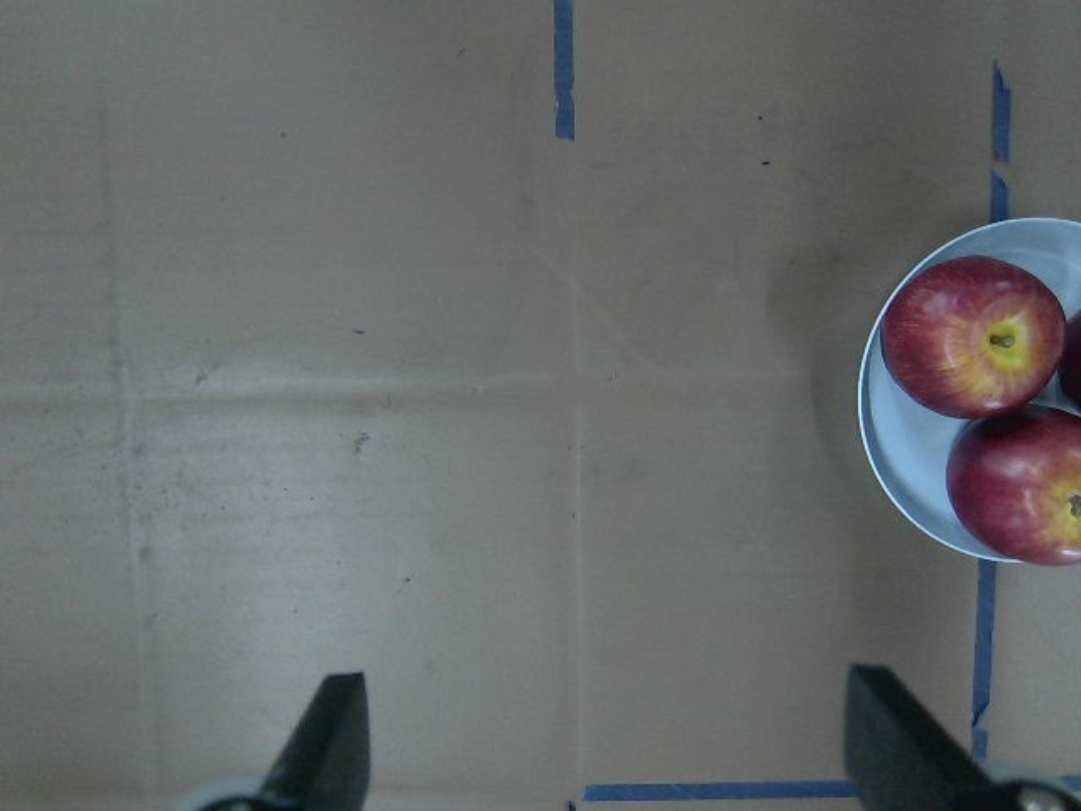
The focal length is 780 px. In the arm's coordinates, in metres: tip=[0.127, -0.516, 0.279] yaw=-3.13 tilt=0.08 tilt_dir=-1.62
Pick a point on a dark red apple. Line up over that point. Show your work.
Dark red apple: pixel (973, 330)
Where the gripper would land: (568, 499)
Offset right in the image ≈ 0.188 m
Offset up in the image ≈ 0.084 m
Image right, in the arm's axes = (cos(yaw), sin(yaw)) = (cos(-3.13), sin(-3.13)) = (-1.000, -0.012)
Image up, in the arm's axes = (-sin(yaw), cos(yaw)) = (0.012, -1.000)
Move = offset right × image right + offset up × image up = 0.188 × (-1.000, -0.012) + 0.084 × (0.012, -1.000) = (-0.187, -0.086) m
New position = tip + move = (0.127, -0.516) + (-0.187, -0.086) = (-0.060, -0.602) m
Length of the move = √((-0.187)² + (-0.086)²) = 0.206 m
Lined up before moving (within 0.02 m)? 0.206 ≥ 0.02, so no
